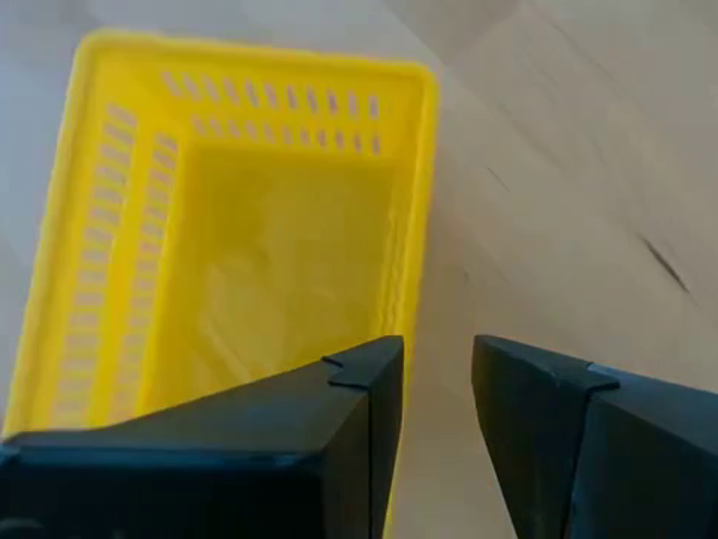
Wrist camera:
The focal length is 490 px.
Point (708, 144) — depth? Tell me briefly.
Its depth is about 8.0 inches.
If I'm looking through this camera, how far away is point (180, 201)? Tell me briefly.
Estimated at 8.6 inches.
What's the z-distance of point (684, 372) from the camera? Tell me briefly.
It's roughly 7.6 inches from the lens.
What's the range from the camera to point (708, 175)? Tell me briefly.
8.0 inches, roughly.
